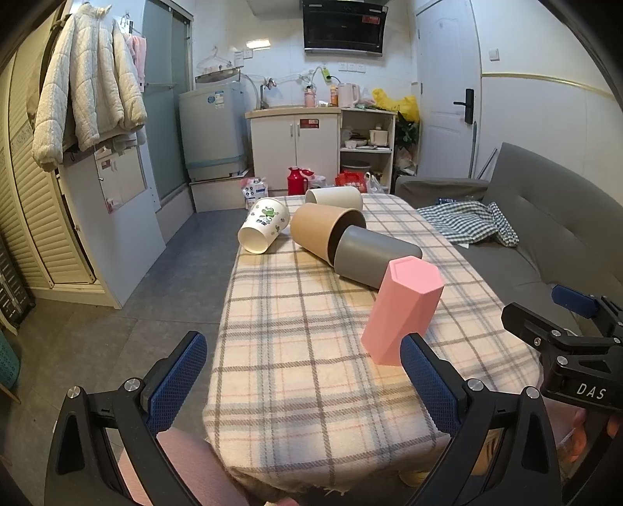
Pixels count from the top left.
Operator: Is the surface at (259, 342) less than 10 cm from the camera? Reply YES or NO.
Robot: NO
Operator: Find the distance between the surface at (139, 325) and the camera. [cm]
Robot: 89.6
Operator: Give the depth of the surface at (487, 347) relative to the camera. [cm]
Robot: 21.1
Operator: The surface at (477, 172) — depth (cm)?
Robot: 111.0
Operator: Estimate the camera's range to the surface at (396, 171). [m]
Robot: 2.036
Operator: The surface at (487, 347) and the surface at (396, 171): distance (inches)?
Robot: 86.2
